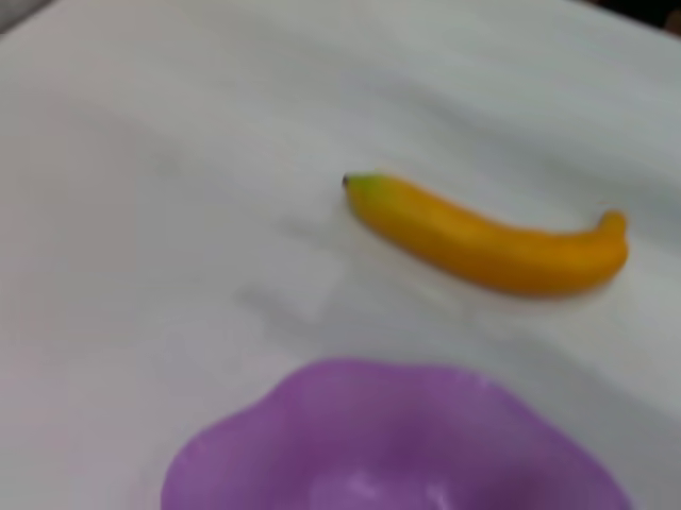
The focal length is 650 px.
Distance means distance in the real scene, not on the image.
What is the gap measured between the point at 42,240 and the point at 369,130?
23.6 centimetres

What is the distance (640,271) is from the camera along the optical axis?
421 mm

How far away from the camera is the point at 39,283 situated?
1.227ft

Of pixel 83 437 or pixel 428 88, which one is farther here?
pixel 428 88

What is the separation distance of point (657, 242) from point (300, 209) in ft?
0.787

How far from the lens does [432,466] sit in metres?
0.311

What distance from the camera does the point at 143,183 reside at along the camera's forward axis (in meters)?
0.426

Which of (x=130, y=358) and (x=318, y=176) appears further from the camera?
(x=318, y=176)

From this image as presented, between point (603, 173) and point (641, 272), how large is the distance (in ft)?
0.295

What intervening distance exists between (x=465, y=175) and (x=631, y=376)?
6.80 inches

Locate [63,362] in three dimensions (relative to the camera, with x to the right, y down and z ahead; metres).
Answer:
(-0.142, 0.055, 0.345)

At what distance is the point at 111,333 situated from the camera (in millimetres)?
358

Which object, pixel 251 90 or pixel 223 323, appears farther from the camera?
pixel 251 90

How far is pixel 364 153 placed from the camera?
46.5 centimetres

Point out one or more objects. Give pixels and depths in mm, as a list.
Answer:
- banana [490, 239]: 383 mm

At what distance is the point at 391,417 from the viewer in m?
0.313

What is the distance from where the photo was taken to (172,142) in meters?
0.451

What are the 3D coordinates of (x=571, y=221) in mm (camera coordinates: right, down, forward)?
(163, -25, 445)
